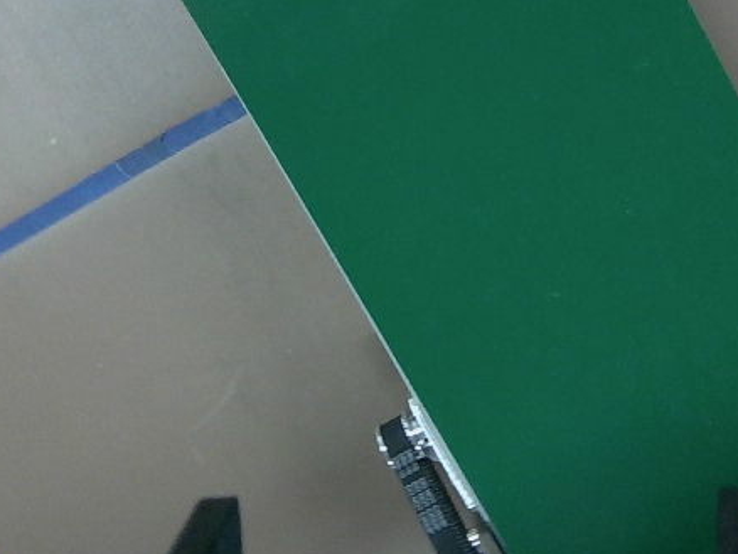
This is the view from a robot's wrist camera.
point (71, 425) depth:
37.4 cm
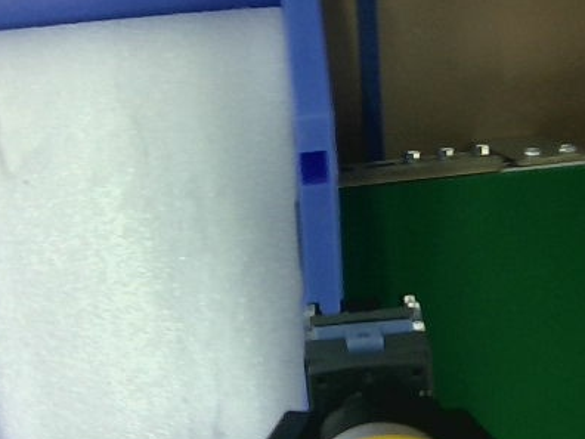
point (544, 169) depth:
27.4 cm
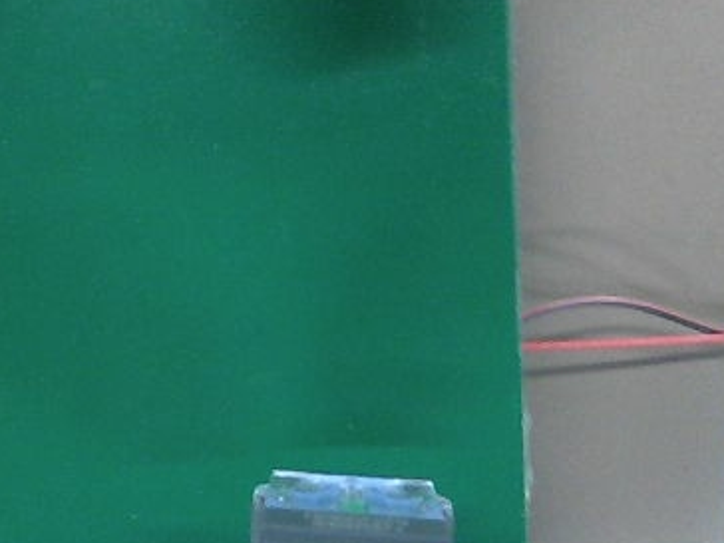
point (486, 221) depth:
21.2 cm
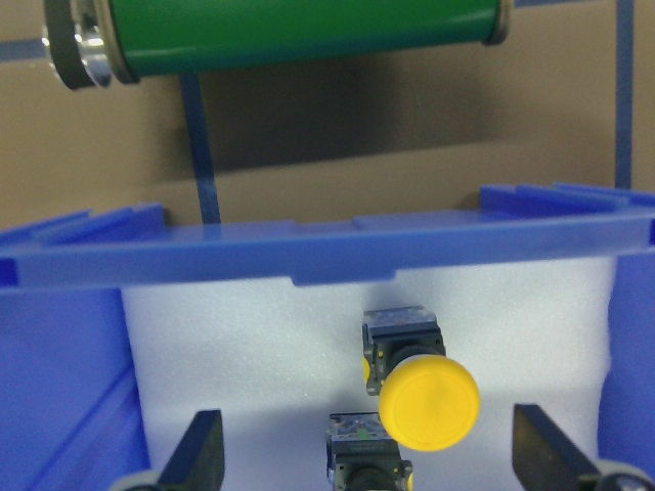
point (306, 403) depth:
26.4 cm
